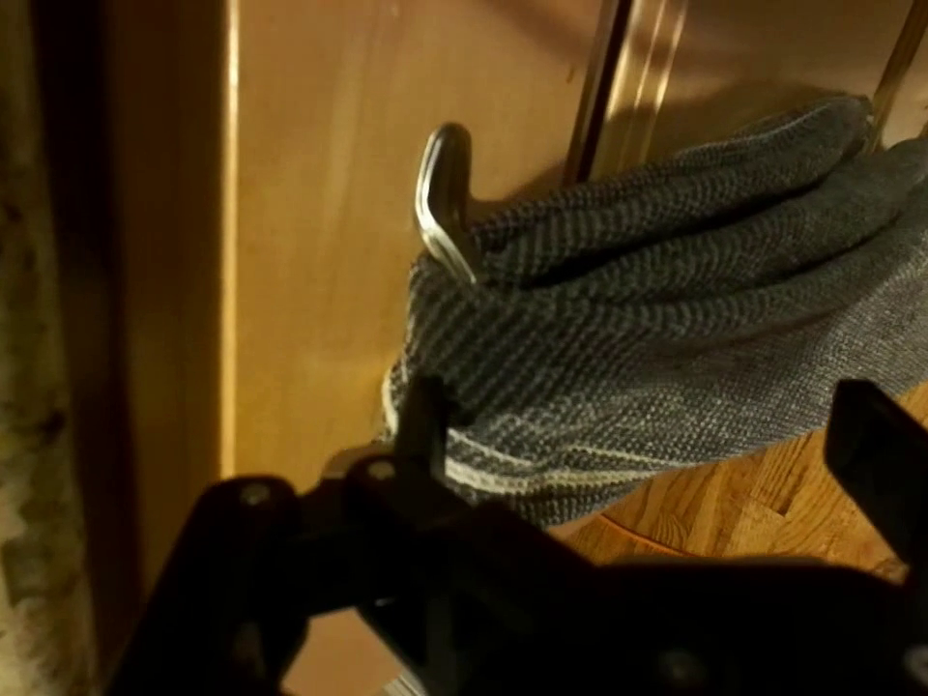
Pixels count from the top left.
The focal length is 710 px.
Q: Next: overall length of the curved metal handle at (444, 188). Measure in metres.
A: ~0.035 m
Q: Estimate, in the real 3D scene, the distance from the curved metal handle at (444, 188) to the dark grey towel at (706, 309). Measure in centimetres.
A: ~8.2 cm
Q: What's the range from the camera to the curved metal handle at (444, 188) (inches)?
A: ~7.0 in
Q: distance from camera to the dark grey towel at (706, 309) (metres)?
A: ~0.202 m
